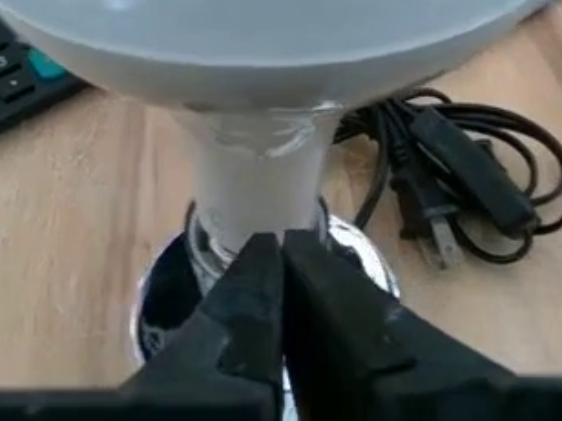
Question: Of pixel <364, 305> and pixel <422, 212>, which lies nearer to the camera?
Answer: Pixel <364, 305>, I think.

Question: I want to know how far pixel <212, 17> is from the camera. Give it in inches.
Answer: It's about 3.1 inches away.

Question: What's the distance to pixel <64, 175> from the camera position in inches?
Answer: Depth: 10.5 inches.

Question: Give me the depth of pixel <163, 194>. Give it in inches.
Answer: About 10.3 inches from the camera.

Question: Is it more than 5.1 inches from the camera to pixel <509, 312>? Return a boolean.
Answer: True

Question: How far apart are pixel <212, 17> and pixel <509, 312> in real space, point to point in inches?
Answer: roughly 7.4 inches

